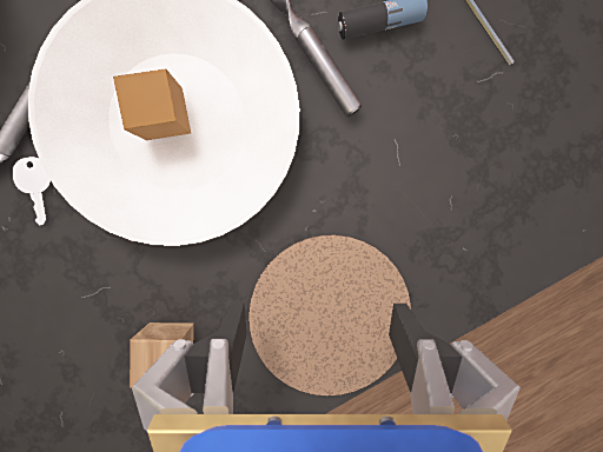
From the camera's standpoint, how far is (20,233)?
187mm

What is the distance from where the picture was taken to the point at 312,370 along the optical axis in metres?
0.199

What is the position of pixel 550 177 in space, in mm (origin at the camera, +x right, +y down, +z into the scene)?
(163, -32, 205)

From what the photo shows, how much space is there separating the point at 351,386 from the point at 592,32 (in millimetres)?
276

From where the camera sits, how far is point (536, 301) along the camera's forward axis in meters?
1.045

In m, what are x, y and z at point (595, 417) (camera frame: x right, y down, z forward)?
(1.015, 0.661, 1.082)

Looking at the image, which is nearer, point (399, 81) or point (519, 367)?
point (399, 81)

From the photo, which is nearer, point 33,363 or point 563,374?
point 33,363

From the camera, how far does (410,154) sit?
0.199m

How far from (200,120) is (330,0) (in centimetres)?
10.7

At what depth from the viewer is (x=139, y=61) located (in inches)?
7.16

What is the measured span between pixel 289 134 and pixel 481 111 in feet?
0.414

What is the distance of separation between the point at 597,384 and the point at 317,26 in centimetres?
149.6

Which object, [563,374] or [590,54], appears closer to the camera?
[590,54]

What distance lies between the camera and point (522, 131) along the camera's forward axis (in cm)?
20.2

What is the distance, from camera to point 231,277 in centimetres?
19.6

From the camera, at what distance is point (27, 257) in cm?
18.8
